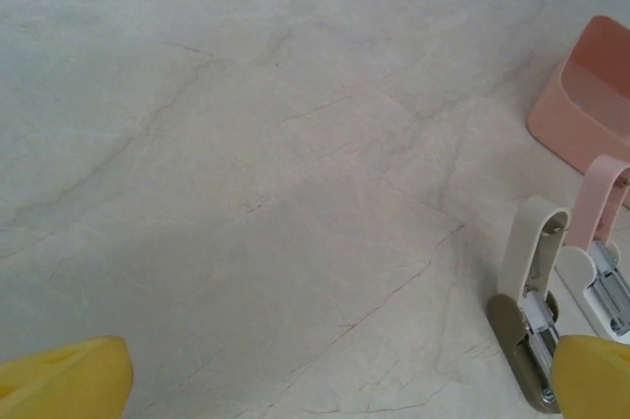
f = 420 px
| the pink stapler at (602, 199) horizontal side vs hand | right |
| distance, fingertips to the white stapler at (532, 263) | 6 inches |
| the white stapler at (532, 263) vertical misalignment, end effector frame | down 2 inches |
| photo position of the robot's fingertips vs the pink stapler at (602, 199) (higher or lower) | lower |
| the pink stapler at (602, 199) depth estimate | 9 inches |
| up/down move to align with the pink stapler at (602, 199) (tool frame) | down 1 inch |
